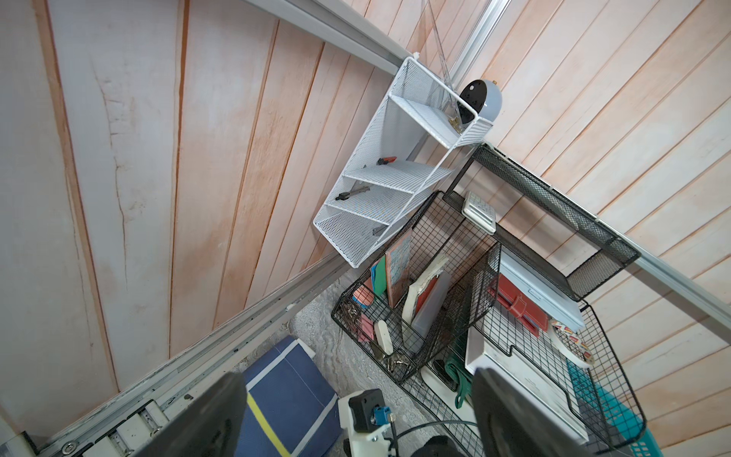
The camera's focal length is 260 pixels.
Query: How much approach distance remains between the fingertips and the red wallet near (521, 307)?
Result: 27 cm
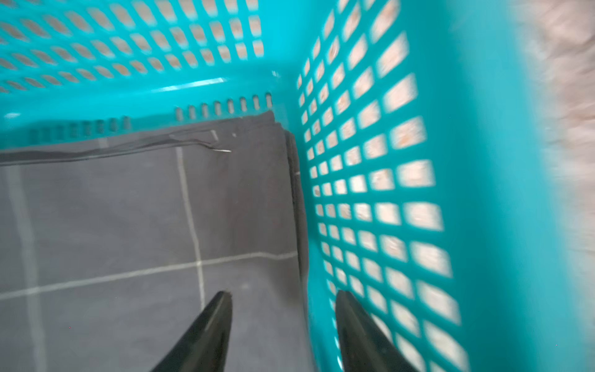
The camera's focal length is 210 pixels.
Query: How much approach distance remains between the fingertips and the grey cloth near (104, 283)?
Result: 2 cm
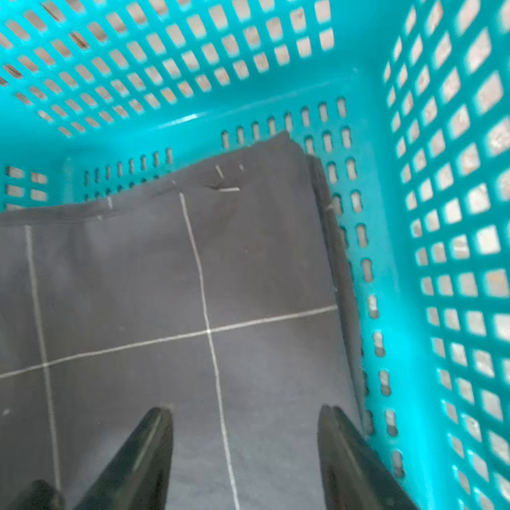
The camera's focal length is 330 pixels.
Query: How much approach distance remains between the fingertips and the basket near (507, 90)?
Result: 3 cm
